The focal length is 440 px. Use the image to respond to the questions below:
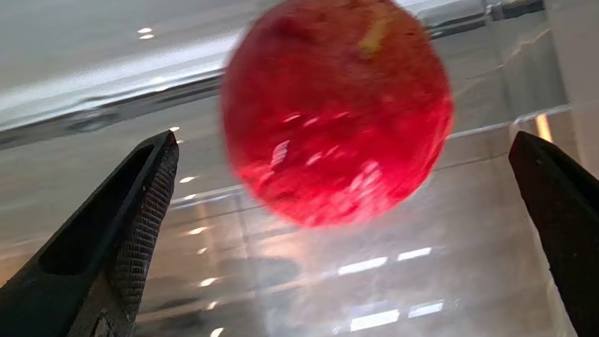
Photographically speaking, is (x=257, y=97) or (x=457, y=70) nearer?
(x=257, y=97)

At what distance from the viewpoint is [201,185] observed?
0.26 meters

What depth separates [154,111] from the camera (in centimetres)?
25.7

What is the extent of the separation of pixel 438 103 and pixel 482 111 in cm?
13.3

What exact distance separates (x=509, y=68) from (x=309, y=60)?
0.17 m

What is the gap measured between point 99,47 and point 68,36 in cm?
1.4

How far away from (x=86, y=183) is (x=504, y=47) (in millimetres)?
255

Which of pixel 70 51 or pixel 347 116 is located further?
pixel 70 51

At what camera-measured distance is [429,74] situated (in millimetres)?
126

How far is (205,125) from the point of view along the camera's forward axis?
0.840 feet

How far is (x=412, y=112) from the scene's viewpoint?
0.12 m

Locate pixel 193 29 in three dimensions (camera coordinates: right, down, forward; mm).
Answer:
(-51, -67, 209)

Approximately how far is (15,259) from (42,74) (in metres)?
0.13

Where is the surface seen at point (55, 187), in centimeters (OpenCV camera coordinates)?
(-14.9, 1.2, 26.8)

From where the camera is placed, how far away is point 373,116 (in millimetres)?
119

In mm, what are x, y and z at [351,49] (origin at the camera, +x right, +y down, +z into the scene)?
(14, -33, 120)

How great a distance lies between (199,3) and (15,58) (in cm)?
9.3

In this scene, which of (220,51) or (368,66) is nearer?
(368,66)

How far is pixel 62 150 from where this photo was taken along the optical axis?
0.27 meters

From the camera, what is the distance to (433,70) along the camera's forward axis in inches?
5.01

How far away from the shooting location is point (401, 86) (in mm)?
121
